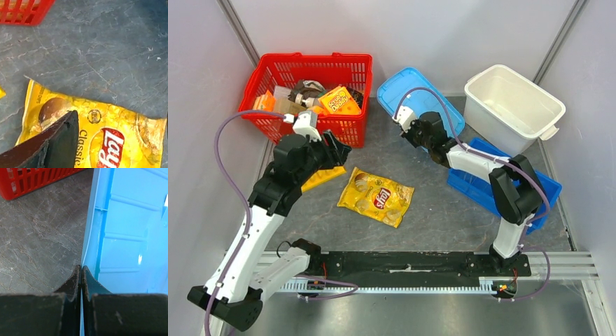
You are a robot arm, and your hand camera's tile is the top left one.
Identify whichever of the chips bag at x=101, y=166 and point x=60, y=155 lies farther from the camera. the chips bag at x=101, y=166
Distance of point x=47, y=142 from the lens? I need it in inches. 3.9 inches
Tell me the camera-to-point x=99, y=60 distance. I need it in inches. 18.9 inches
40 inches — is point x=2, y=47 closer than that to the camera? yes
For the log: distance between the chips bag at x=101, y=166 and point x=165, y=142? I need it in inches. 5.4 inches
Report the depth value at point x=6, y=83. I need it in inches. 16.8 inches
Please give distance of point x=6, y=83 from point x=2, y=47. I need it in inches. 2.3 inches
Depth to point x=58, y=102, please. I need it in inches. 16.3 inches
